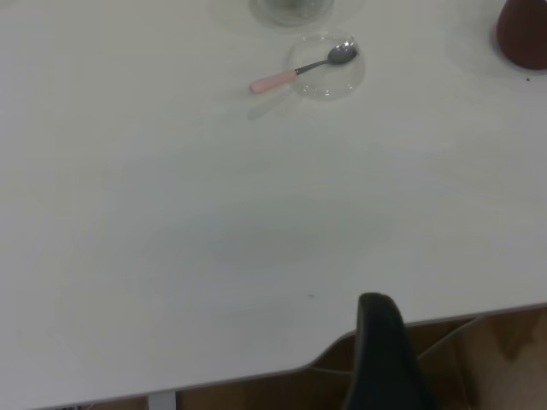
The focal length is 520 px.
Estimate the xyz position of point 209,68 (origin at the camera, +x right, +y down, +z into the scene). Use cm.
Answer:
(-7.7, -15.9, 58.5)

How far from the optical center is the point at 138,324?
468mm

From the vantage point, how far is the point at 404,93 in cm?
56.5

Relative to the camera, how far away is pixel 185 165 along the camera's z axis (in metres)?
0.534

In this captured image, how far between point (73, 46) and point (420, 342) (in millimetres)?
1086

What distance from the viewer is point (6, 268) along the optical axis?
1.614ft

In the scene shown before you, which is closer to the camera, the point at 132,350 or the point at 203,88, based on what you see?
the point at 132,350

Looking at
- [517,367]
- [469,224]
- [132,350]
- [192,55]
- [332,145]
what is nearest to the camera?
[132,350]

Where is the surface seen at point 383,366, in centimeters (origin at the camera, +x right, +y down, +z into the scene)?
(1.8, 2.7, 9.2)

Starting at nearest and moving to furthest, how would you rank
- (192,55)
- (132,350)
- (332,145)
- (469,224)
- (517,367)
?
(132,350) < (469,224) < (332,145) < (192,55) < (517,367)

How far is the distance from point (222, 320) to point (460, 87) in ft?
1.149

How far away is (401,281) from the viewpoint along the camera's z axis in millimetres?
478

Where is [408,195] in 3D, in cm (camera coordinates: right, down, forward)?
(12.6, -1.6, 51.5)

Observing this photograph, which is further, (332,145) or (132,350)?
(332,145)

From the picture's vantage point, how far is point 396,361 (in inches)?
3.67

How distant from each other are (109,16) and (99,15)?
0.49 inches

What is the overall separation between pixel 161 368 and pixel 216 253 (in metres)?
0.113

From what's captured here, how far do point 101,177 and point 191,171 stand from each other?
0.090 m

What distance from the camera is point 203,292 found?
479 millimetres

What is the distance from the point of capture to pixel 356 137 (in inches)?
21.39

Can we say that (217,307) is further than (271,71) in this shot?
No

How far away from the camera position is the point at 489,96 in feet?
1.838

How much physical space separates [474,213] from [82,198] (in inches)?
15.04
